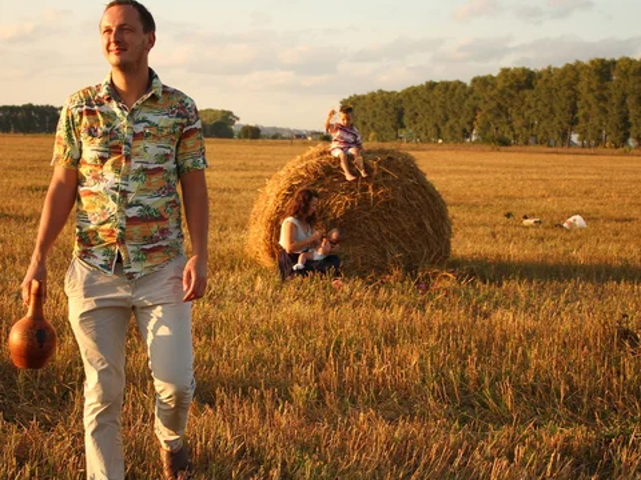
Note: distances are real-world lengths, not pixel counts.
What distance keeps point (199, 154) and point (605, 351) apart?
12.0 feet

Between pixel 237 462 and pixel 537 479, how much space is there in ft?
4.66

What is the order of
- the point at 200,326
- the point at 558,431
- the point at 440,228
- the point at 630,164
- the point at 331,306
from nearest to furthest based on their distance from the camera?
1. the point at 558,431
2. the point at 200,326
3. the point at 331,306
4. the point at 440,228
5. the point at 630,164

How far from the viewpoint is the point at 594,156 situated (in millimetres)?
57997

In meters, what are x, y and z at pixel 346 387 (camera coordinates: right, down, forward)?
(0.16, 0.93, 5.23)

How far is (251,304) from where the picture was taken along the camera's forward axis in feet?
25.2

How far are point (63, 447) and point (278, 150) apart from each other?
54.4 m

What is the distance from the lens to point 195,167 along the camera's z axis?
3621 millimetres

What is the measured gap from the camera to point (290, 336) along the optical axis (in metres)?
6.25

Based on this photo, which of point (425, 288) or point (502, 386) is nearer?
point (502, 386)

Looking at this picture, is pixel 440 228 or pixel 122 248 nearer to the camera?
pixel 122 248

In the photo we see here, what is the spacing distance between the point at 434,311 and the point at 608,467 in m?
3.19

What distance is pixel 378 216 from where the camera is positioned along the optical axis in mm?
9738

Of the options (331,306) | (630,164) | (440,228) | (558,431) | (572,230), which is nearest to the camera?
(558,431)

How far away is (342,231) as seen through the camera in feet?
31.7

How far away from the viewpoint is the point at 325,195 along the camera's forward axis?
32.0 ft

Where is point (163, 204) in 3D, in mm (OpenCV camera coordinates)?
(-672, -152, 3561)

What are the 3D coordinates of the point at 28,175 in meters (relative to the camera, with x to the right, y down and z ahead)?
(-8.93, -1.98, 25.43)

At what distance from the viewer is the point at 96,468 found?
11.4 ft

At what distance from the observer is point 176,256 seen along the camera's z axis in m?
3.60

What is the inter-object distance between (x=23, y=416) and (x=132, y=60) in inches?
90.0

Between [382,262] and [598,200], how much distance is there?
13172 mm

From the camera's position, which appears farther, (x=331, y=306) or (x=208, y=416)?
(x=331, y=306)
